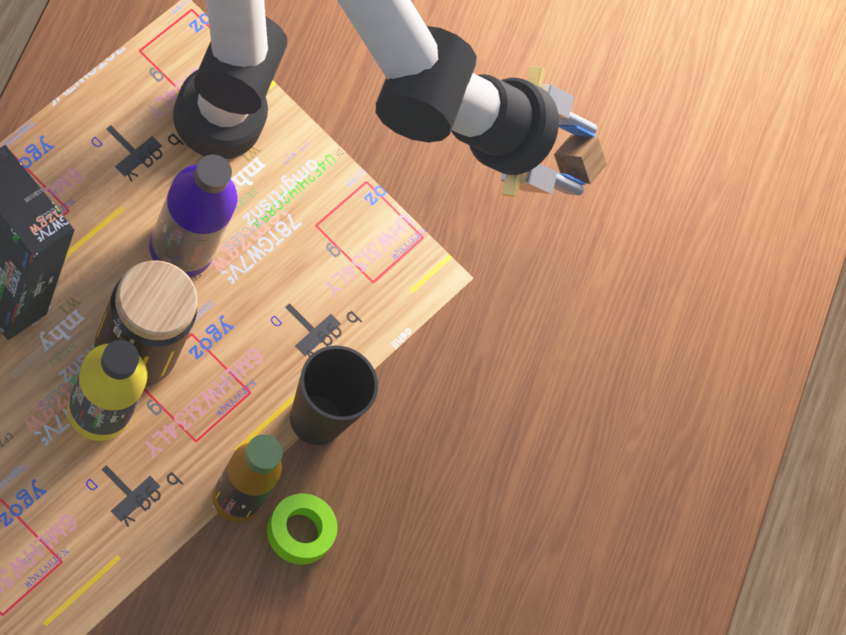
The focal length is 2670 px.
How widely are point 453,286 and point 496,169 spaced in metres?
0.253

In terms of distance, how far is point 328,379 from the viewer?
7.667 ft

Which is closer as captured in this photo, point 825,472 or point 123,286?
point 123,286

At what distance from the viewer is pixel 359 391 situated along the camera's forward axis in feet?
7.604

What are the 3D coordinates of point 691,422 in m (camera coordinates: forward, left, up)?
(2.452, -0.246, -0.097)

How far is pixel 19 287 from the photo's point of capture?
221.6 cm

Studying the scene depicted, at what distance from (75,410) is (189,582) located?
0.573ft

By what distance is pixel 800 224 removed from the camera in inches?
100.92

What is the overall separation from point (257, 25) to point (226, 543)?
0.443 metres

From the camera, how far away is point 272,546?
7.549 feet

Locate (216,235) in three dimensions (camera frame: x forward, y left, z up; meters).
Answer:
(2.306, 0.178, 0.071)

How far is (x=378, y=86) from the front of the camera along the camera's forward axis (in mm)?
2504

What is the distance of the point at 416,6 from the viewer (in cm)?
254.8

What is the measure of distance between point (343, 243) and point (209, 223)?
0.190 meters

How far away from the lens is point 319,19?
251.5 cm

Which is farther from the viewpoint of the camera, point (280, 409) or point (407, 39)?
point (280, 409)

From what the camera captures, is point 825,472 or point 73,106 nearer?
point 73,106
